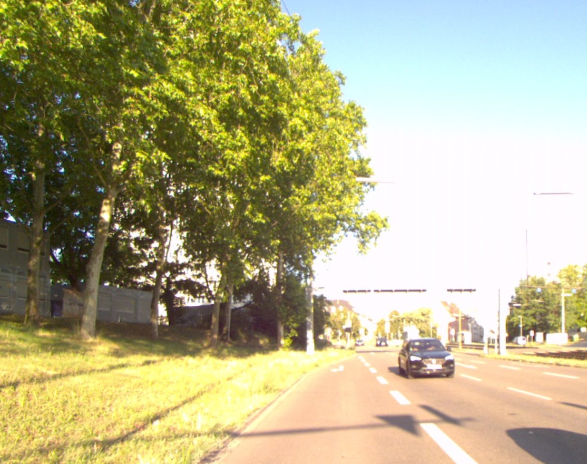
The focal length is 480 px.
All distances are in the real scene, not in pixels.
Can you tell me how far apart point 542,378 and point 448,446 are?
1281 cm

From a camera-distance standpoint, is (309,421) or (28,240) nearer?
(309,421)

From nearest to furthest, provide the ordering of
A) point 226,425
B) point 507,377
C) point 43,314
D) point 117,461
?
point 117,461 → point 226,425 → point 507,377 → point 43,314

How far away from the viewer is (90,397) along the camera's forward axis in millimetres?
10517

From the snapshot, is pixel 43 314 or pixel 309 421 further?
pixel 43 314

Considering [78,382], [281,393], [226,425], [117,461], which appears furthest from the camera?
[281,393]

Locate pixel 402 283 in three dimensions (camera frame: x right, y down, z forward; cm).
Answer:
(942, 430, 4011)

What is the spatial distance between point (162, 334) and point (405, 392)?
26.9 m

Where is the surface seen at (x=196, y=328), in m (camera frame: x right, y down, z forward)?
(-8.79, 8.99, 44.76)

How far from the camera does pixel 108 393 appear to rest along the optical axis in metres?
11.4

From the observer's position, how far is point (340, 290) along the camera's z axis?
39725 millimetres

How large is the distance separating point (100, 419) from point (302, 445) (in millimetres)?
3971

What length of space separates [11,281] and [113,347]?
48.1 ft

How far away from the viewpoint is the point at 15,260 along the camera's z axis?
31.0m

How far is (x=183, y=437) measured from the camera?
26.0ft

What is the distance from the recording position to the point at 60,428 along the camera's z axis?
7812 mm

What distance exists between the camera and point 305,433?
841 centimetres

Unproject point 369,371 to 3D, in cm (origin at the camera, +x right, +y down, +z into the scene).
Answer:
(400, 711, 2371)

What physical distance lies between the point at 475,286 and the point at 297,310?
15.1 metres

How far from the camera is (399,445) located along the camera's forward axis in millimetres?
7176

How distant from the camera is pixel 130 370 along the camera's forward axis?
50.3ft

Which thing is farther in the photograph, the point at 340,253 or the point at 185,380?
the point at 340,253

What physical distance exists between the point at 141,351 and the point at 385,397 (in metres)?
11.8
